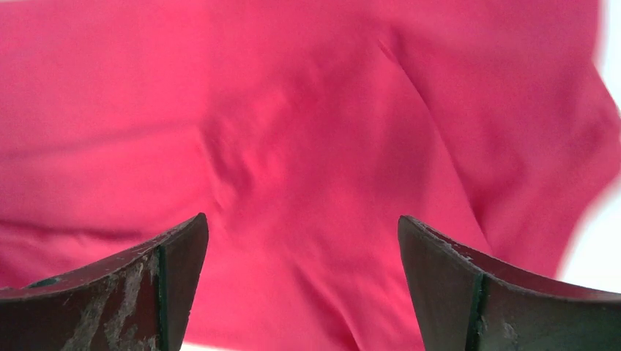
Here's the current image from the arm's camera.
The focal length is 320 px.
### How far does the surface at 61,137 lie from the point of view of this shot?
About 28.1 cm.

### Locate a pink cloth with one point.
307,132

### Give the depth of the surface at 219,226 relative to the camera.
About 25.0 cm.

